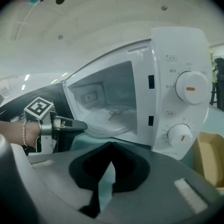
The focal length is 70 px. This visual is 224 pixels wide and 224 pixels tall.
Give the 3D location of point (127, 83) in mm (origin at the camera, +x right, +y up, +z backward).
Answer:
(89, 163, -363)

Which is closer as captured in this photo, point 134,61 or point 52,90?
point 134,61

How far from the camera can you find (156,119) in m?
0.113

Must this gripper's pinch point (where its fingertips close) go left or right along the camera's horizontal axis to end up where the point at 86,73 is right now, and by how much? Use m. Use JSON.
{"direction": "left", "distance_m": 0.065}

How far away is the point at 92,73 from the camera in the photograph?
159 millimetres

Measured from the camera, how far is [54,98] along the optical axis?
0.229 meters

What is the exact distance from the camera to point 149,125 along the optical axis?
0.448ft

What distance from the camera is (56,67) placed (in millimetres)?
1690

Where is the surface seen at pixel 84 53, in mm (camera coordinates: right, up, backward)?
(-1158, 2442, -2127)

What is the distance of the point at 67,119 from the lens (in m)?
0.170

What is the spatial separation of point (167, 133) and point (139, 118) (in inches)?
2.59

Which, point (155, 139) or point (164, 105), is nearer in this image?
point (164, 105)

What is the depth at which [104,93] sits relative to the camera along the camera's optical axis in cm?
47.1

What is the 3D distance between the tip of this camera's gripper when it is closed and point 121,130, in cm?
10.2

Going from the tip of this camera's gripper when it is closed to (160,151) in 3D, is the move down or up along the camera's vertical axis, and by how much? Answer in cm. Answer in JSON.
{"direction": "down", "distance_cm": 3.1}

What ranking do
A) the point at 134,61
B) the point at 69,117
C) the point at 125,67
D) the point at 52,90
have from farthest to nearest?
the point at 69,117, the point at 52,90, the point at 125,67, the point at 134,61

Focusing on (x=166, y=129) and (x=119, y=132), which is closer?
(x=166, y=129)

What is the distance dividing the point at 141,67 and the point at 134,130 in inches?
6.23

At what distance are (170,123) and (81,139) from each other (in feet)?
0.920

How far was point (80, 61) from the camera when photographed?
90.96 inches

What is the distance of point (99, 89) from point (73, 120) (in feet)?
1.033

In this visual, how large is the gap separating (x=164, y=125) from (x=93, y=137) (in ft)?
0.752

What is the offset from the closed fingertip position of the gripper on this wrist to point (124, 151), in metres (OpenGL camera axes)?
(0.022, 0.002, 0.031)

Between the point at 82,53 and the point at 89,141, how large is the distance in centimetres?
334.8

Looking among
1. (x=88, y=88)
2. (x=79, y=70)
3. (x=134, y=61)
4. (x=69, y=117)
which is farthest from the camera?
(x=88, y=88)

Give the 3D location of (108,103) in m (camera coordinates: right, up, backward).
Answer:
(-0.028, 0.066, -0.492)

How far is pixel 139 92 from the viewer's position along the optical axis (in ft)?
0.403
